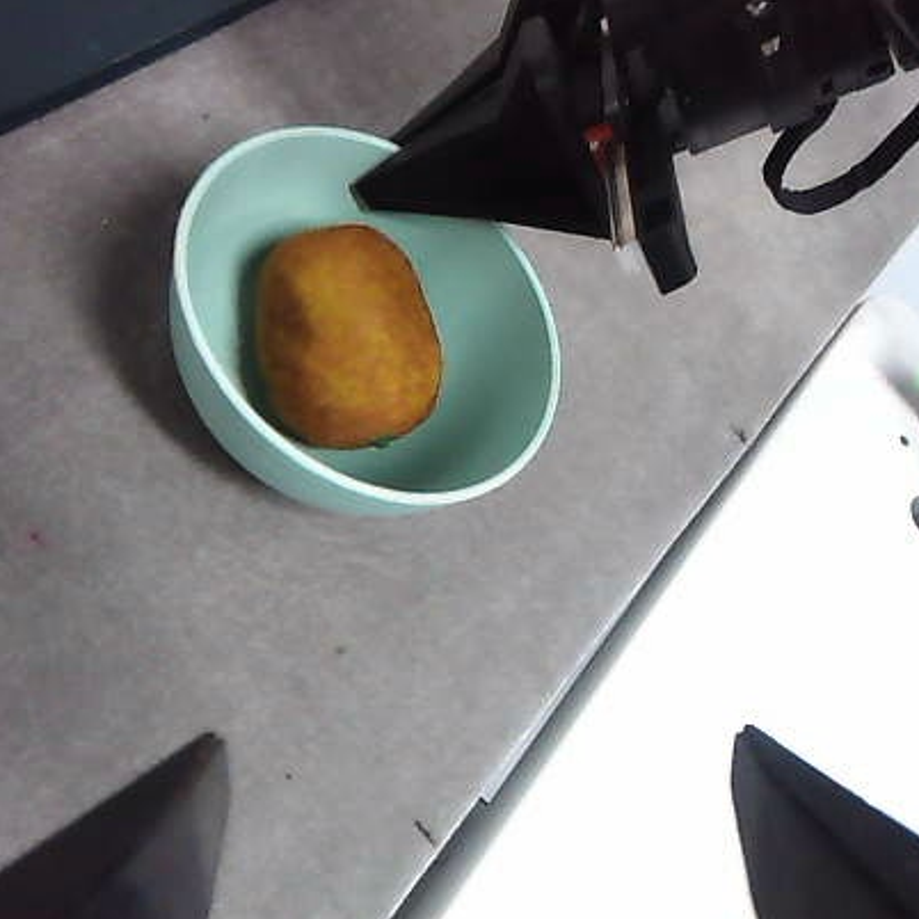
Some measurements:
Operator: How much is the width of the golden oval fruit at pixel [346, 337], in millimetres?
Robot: 55mm
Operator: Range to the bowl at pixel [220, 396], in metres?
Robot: 0.267m
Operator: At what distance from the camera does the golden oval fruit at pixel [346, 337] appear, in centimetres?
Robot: 30.0cm
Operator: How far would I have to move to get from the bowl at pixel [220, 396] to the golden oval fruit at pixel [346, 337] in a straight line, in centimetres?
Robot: 4.8cm
